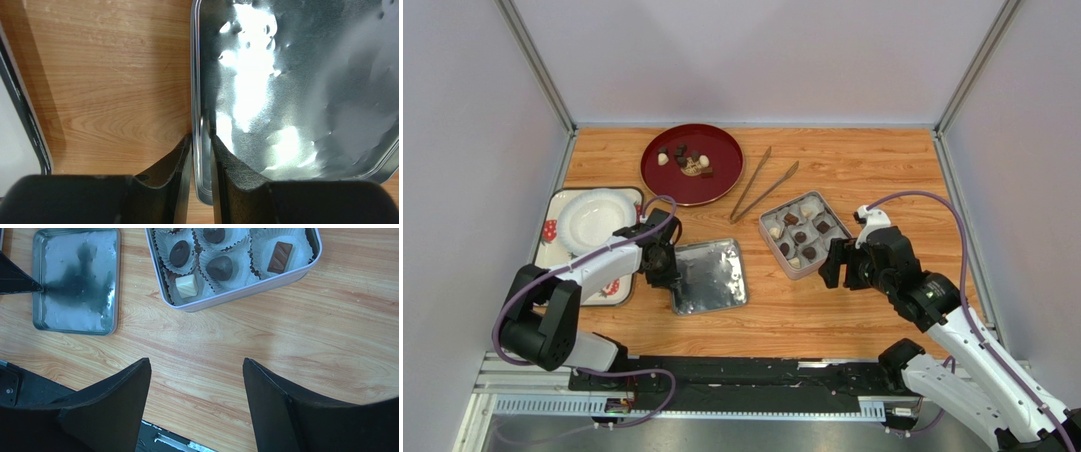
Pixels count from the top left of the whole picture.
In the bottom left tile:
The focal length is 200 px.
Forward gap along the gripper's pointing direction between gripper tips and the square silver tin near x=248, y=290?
About 0.11 metres.
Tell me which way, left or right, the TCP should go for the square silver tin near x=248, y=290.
Right.
